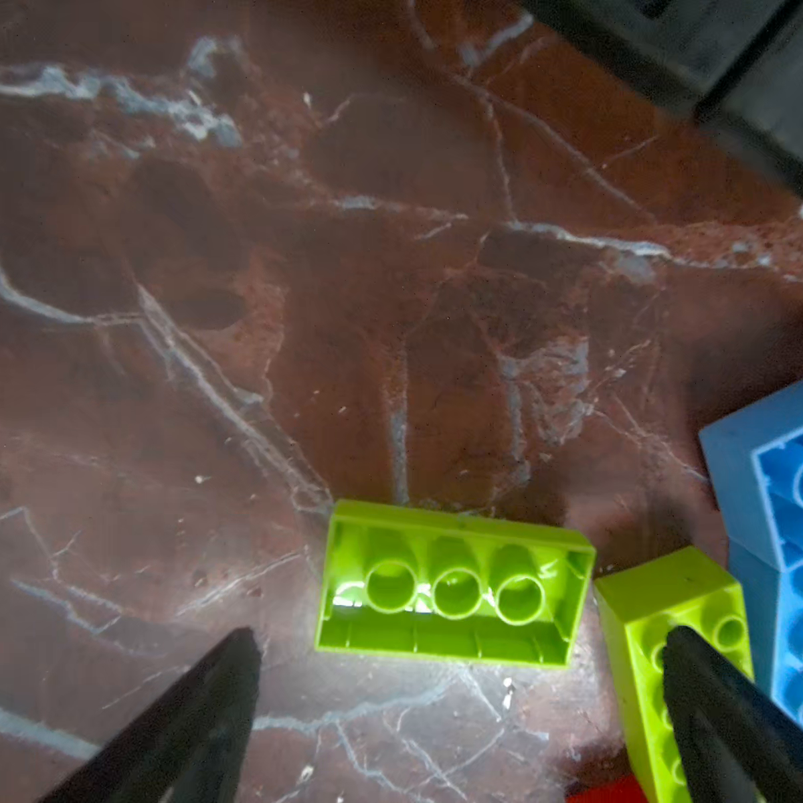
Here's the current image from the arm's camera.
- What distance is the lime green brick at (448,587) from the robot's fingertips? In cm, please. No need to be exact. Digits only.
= 2
